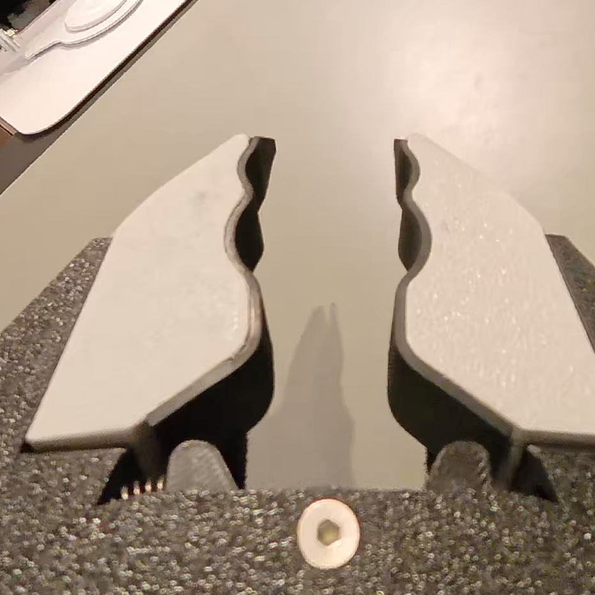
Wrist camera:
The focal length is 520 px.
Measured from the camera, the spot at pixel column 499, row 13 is 21.4 cm away.
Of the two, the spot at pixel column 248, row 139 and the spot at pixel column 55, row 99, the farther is the spot at pixel column 55, row 99.
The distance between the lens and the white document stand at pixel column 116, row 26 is 35.8 cm.
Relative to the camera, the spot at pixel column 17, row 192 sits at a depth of 31.8 cm.
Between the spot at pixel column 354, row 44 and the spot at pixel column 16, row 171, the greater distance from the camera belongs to the spot at pixel column 16, row 171.
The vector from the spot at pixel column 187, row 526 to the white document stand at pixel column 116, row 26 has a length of 39.7 cm.
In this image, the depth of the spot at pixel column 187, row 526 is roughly 5.7 cm.
